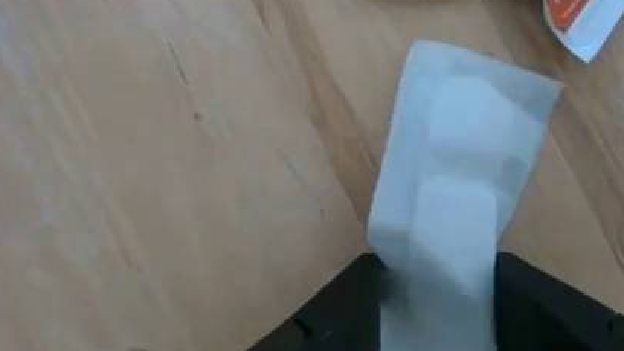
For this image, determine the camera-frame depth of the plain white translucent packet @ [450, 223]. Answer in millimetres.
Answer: 90
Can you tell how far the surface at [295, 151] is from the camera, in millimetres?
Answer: 92
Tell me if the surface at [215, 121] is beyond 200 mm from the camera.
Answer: no
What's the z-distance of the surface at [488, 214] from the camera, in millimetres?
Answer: 88
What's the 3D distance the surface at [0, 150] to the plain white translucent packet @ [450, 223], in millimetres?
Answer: 85
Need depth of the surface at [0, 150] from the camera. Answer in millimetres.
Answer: 101
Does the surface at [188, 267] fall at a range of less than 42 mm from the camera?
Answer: no
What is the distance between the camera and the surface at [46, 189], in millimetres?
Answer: 100
